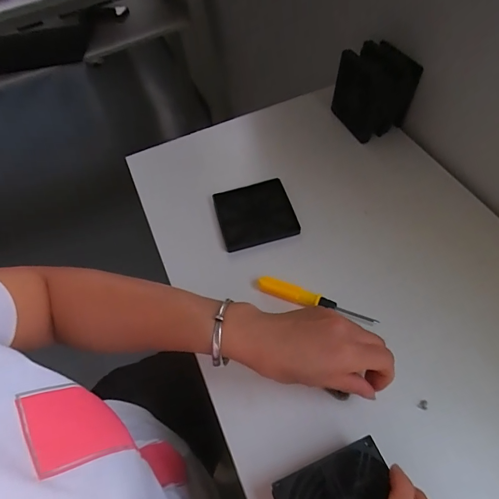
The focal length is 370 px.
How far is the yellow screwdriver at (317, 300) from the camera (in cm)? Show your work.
Edge pixels: (255, 281), (379, 322)
True size parallel to the image plane ≈ 14.4 cm
Size in the image = sqrt((379 - 255)^2 + (322 - 281)^2) = 131 px
Distance = focal length * true size / size in the image = 370 * 14.4 / 131 = 40.7 cm
